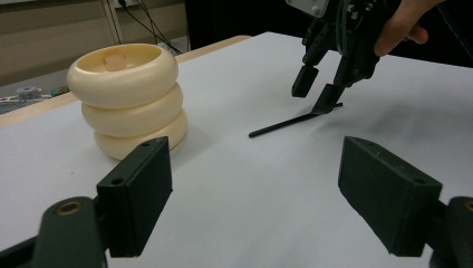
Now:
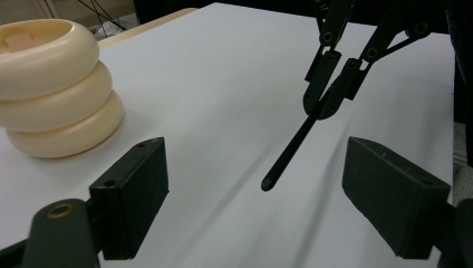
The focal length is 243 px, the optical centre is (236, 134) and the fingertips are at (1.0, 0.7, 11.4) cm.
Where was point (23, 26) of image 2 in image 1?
[120, 48]
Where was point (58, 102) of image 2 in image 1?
[139, 114]
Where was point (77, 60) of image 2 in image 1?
[162, 81]
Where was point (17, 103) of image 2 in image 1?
[109, 111]
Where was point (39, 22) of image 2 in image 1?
[132, 46]
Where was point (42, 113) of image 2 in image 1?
[128, 121]
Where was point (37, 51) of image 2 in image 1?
[132, 71]
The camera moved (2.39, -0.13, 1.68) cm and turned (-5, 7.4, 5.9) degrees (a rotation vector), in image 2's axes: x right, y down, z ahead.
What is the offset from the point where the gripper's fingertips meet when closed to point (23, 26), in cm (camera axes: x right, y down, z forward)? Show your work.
Same point in image 1: (120, 48)
Lens distortion: small
Without the rotation = (120, 48) rotated by (5, -7.4, -5.9) degrees = (63, 31)
Shift in x = 63 - 23 = 40 px
Pixels from centre = 63 - 236 = -173 px
Depth = (focal length · move right - pixels from centre · move ahead) / shift = (243 · 2.39 - (-173) · 1.68) / 40 = (580.77 - (-290.64)) / 40 = 871.41 / 40 = 21.8 cm
Right of the camera ≈ -19.3 cm
Down from the camera ≈ -9.8 cm
Offset = (right, down, depth) - fingertips = (-19.3, -9.8, 21.8) - (1.0, 0.7, 11.4) = (-20.3, -10.5, 10.4) cm
Is that point where the fingertips would close? no
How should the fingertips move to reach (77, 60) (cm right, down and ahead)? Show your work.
Same point in image 1: (162, 81)
Lens distortion: small
Without the rotation = (162, 81) rotated by (5, -7.4, -5.9) degrees = (117, 65)
Shift in x = 117 - 77 = 40 px
Pixels from centre = 117 - 236 = -119 px
Depth = (focal length · move right - pixels from centre · move ahead) / shift = (243 · 2.39 - (-119) · 1.68) / 40 = (580.77 - (-199.92)) / 40 = 780.69 / 40 = 19.5 cm
Right of the camera = (x - centre x) · depth / focal length = (77 - 236) · 19.5 / 243 = -12.8 cm
Down from the camera = (y - centre y) · depth / focal length = (60 - 134) · 19.5 / 243 = -5.9 cm
Offset = (right, down, depth) - fingertips = (-12.8, -5.9, 19.5) - (1.0, 0.7, 11.4) = (-13.8, -6.6, 8.1) cm
Is that point where the fingertips would close? no
